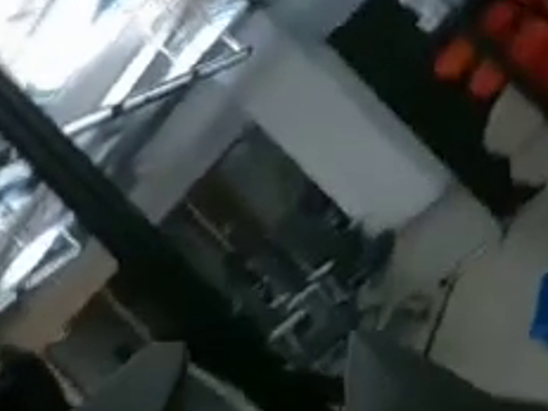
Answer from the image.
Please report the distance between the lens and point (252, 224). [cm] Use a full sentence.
The image puts point (252, 224) at a depth of 527 cm.
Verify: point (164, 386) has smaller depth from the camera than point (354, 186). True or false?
true
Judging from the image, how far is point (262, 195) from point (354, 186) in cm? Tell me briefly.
Straight-line distance, point (262, 195) to point (354, 186): 65 cm.
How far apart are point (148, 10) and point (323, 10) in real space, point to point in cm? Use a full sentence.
The 3D distance between point (148, 10) and point (323, 10) comes to 124 cm.
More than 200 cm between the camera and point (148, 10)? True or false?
true
